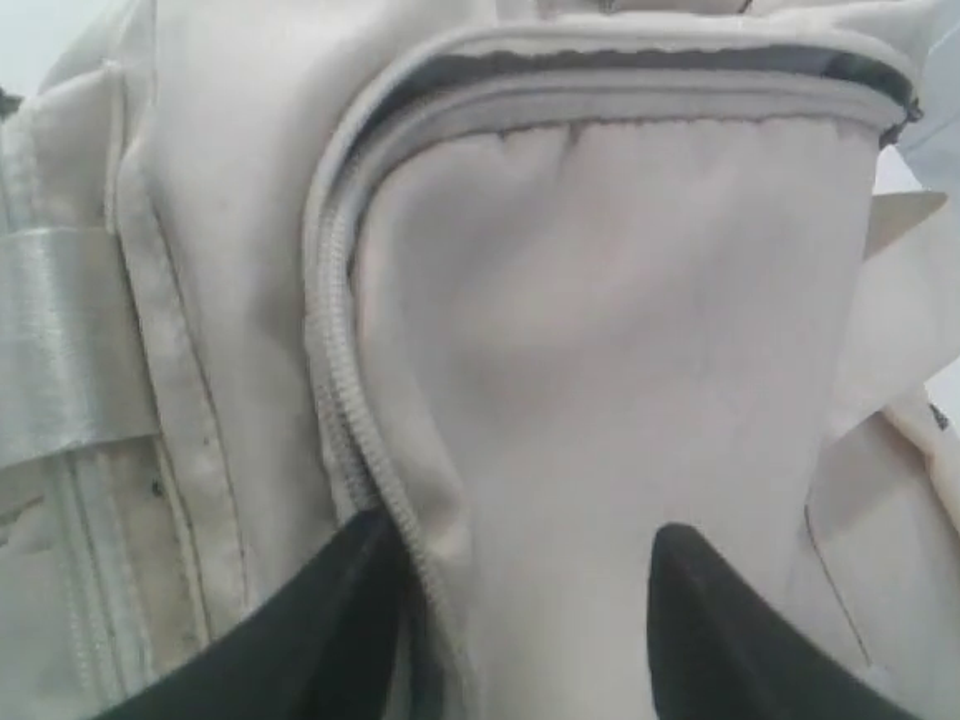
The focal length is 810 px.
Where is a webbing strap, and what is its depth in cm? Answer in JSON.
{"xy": [75, 390], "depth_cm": 13.3}
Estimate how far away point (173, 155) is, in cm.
13.4
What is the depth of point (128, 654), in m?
0.13
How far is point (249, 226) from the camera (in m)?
0.12
